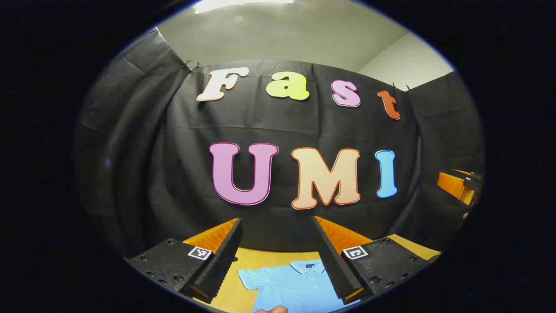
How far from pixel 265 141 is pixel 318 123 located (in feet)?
0.87

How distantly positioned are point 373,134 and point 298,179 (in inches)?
19.29

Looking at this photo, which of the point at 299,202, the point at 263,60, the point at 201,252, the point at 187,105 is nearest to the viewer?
the point at 201,252

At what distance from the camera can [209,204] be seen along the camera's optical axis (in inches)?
22.12

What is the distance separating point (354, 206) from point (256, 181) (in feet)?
1.54

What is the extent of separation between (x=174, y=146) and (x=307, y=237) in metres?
0.84

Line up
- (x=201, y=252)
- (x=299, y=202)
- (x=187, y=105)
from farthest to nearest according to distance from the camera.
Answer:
(x=187, y=105) > (x=299, y=202) > (x=201, y=252)

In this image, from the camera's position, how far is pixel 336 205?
0.55 metres

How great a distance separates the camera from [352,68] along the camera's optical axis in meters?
1.70

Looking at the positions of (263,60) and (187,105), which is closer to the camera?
(187,105)

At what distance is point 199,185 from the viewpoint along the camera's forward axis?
0.57m

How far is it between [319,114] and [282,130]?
0.20 metres

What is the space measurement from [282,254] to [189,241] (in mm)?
672

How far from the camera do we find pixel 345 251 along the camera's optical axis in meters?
0.06

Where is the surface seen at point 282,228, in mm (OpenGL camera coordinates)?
(23, -350, -554)

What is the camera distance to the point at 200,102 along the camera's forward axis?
615 millimetres

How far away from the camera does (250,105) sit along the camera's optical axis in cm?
60.9

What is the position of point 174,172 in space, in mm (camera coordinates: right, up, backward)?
(-529, -79, -569)

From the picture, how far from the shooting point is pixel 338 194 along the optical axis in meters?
0.55

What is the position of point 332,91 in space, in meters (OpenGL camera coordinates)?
(0.303, 0.431, -0.642)

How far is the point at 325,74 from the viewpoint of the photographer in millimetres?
674

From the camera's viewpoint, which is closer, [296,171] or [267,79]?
[296,171]
